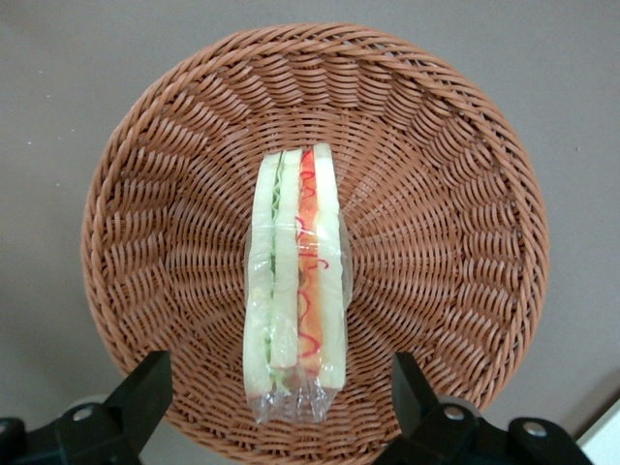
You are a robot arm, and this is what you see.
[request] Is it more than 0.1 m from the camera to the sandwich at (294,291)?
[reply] Yes
